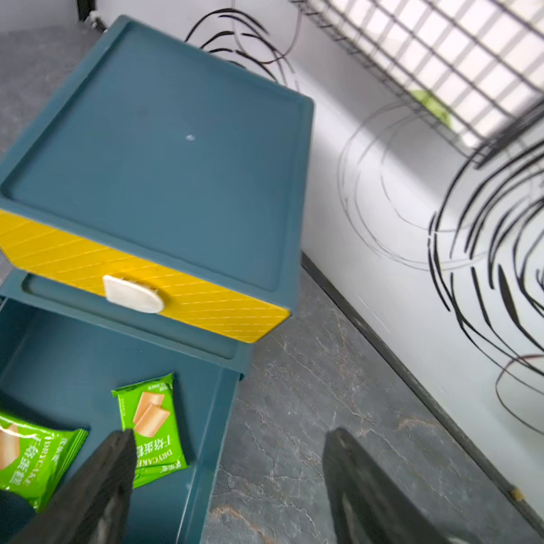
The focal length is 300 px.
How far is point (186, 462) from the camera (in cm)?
27.4
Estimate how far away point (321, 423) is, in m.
0.385
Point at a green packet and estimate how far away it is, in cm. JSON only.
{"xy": [13, 456], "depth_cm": 23.0}
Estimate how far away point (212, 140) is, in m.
0.225
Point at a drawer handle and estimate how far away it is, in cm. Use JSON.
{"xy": [131, 295], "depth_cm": 18.8}
